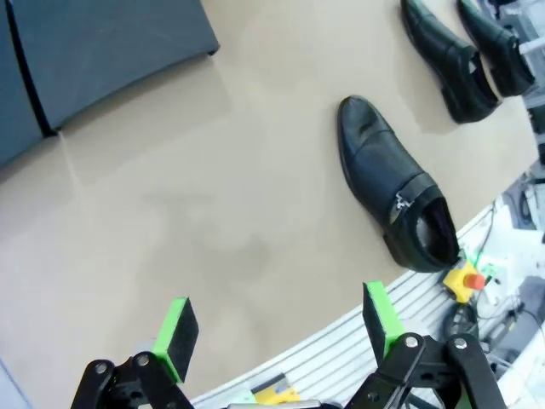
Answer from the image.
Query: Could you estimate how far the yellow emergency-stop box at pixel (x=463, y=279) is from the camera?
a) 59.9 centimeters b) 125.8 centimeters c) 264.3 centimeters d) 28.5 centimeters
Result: a
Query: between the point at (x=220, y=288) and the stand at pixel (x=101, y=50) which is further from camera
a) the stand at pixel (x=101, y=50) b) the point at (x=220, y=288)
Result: b
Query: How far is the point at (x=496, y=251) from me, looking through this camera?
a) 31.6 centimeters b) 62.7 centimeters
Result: b
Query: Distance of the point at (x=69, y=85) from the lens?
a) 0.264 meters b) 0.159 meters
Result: a
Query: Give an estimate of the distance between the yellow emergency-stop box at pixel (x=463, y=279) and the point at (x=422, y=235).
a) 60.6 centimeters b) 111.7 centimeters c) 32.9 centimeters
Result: c
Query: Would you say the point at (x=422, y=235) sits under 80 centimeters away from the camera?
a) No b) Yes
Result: b
